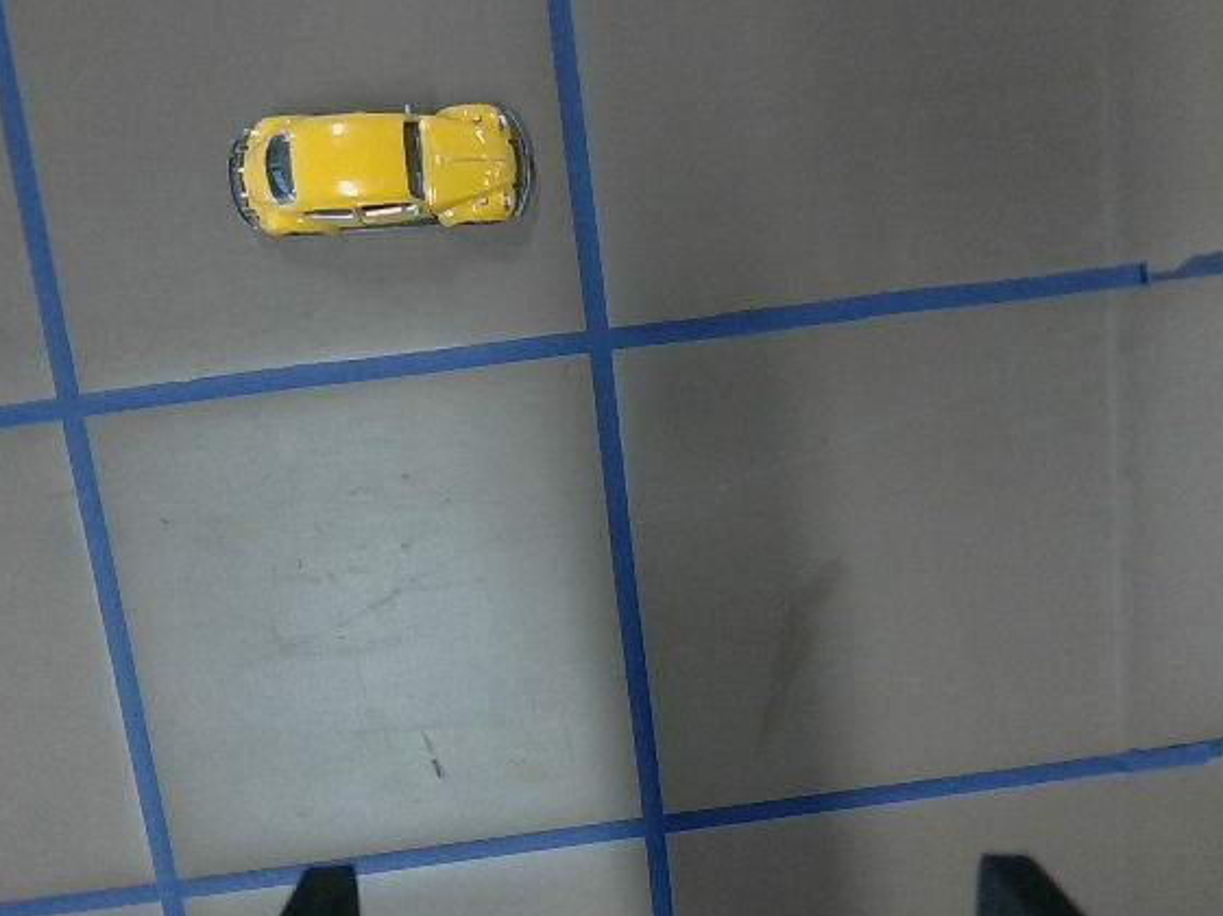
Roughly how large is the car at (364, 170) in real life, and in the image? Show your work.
Actual size ~ 12.7 cm
Endpoints: (229, 179), (530, 161)
Apparent size = sqrt((530 - 229)**2 + (179 - 161)**2) = 302 px
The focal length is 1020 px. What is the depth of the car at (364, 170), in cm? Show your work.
Depth = focal length * actual size / apparent size = 1020 * 12.7 / 302 = 42.9 cm
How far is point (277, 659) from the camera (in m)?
0.477
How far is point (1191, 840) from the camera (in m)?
0.516
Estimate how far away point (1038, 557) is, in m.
0.489
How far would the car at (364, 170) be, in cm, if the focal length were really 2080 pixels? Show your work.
Depth = focal length * actual size / apparent size = 2080 * 12.7 / 302 = 87.5 cm
